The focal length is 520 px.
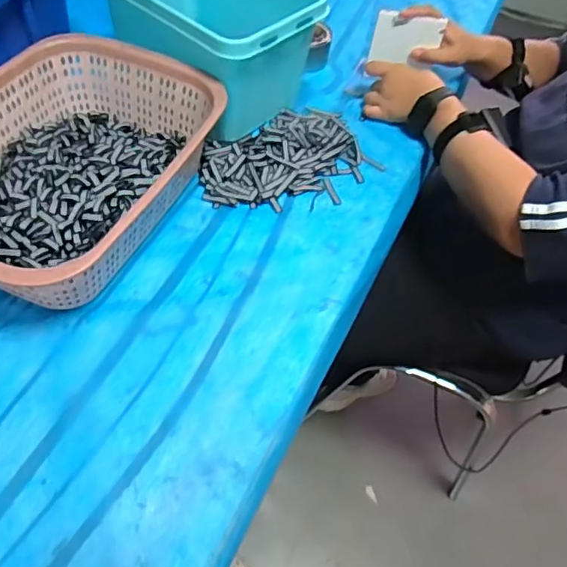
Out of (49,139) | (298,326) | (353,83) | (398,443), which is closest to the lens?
(298,326)

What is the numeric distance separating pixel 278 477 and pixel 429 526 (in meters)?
0.36

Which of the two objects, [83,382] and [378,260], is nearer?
[83,382]

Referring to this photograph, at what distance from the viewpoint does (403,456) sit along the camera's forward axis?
1236 mm

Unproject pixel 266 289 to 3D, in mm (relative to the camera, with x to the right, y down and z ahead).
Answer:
(-22, 9, 602)

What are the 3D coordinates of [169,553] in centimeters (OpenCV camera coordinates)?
(-9.8, 23.3, 42.3)

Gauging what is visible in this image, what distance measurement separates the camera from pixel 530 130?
0.81m

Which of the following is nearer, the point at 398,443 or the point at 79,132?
the point at 79,132

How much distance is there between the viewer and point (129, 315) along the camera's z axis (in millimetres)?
554

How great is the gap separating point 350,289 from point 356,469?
0.75 m

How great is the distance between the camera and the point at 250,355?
547 mm

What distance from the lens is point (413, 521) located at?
1.18 metres

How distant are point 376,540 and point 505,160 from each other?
0.86 m

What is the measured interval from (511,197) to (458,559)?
34.18 inches

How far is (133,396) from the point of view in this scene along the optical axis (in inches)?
19.89

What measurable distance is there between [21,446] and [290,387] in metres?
0.27

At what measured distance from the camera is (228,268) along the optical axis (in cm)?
61.5

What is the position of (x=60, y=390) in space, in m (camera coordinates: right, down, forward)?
(-0.223, 0.108, 0.494)

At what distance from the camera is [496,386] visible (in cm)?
94.3

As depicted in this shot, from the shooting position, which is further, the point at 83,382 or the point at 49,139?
the point at 49,139

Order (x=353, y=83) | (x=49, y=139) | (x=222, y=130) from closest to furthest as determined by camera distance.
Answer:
(x=49, y=139) < (x=222, y=130) < (x=353, y=83)

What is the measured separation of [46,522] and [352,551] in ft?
2.90

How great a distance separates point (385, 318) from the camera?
0.93 metres
